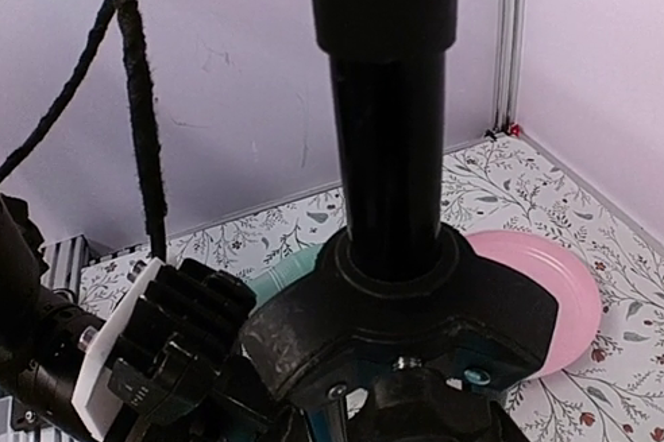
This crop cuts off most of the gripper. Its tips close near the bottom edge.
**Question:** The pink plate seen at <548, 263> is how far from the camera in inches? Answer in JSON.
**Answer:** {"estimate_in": 19.6}

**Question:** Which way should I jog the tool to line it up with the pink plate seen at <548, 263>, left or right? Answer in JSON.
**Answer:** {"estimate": "right"}

